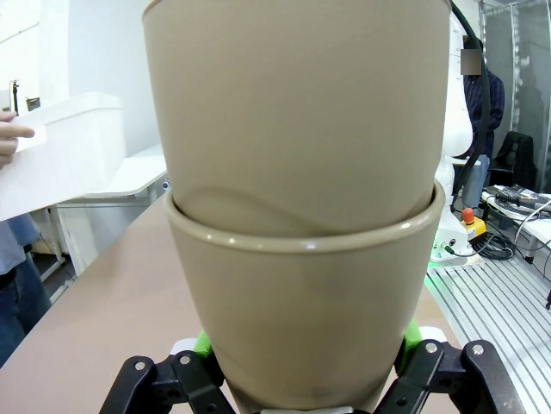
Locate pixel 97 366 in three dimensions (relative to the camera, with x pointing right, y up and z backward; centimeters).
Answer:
(-21.8, -18.9, -30.5)

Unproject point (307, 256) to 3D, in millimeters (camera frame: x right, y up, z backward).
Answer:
(6, -9, -63)

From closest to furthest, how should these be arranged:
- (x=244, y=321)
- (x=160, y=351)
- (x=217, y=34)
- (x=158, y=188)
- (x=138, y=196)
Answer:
1. (x=217, y=34)
2. (x=244, y=321)
3. (x=160, y=351)
4. (x=138, y=196)
5. (x=158, y=188)

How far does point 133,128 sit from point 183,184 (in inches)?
109.43

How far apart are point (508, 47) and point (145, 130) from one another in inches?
162.79

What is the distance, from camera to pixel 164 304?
0.429 meters

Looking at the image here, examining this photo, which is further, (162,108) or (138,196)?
(138,196)

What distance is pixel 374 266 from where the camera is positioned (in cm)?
6.6

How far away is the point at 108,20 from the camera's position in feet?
5.956

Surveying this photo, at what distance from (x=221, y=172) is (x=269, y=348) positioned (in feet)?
0.156

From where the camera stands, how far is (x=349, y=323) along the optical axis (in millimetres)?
73

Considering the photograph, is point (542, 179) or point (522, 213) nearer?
point (522, 213)

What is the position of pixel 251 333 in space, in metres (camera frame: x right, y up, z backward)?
(-0.006, -0.032, -0.077)

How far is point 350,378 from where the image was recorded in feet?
0.277

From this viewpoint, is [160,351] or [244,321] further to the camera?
[160,351]

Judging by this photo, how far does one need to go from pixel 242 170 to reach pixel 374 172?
2.6cm

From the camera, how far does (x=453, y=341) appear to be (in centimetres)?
33.5

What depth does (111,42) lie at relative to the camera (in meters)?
1.916

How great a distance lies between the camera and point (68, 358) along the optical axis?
309mm

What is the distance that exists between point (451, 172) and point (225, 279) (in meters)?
0.831

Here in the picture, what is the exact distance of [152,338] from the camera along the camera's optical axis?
0.363 metres

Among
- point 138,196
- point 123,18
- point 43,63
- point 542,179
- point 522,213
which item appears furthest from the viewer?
point 542,179
